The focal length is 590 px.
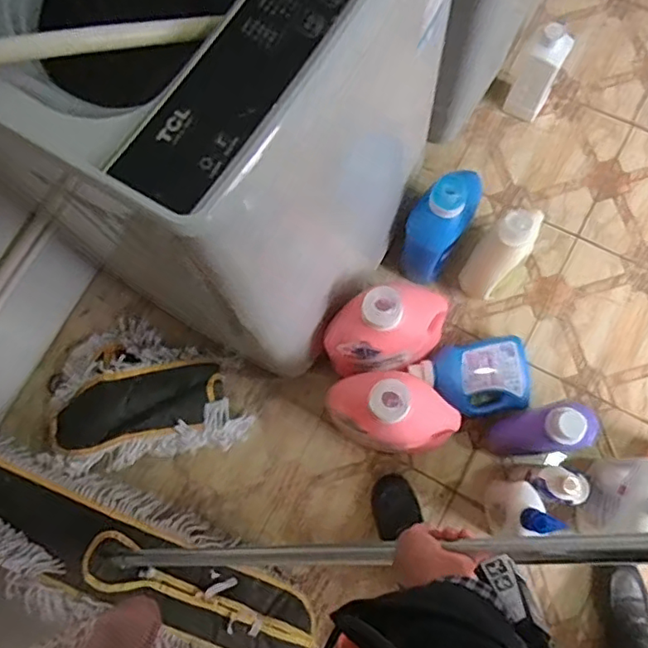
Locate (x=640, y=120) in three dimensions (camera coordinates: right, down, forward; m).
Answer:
(0.695, -0.446, 1.301)

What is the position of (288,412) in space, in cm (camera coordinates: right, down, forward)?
(-7.1, 17.8, 119.9)

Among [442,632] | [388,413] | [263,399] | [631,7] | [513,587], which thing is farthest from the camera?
[631,7]

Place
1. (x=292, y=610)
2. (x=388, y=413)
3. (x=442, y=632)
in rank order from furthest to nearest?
(x=292, y=610) → (x=388, y=413) → (x=442, y=632)

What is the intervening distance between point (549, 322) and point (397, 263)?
33.4 cm

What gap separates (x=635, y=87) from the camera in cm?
131.0

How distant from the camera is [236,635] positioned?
39.74 inches

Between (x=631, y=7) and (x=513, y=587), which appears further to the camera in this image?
(x=631, y=7)

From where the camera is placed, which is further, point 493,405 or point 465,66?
point 465,66

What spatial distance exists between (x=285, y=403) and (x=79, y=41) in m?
0.840

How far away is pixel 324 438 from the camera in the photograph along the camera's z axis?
3.849 ft

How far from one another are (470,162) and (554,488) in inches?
28.12

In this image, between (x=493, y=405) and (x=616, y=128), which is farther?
(x=616, y=128)

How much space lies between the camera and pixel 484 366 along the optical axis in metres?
1.133

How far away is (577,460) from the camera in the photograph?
3.818ft

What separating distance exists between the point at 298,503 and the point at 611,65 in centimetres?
116.9

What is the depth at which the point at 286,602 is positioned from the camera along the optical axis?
3.516 ft

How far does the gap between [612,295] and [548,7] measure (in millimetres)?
665

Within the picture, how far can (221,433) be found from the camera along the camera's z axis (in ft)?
3.735

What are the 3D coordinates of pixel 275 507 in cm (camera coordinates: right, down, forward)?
(-9.4, 35.5, 114.7)

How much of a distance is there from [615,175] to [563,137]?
139 millimetres

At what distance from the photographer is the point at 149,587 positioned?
1003 mm

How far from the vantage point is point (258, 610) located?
1043 mm
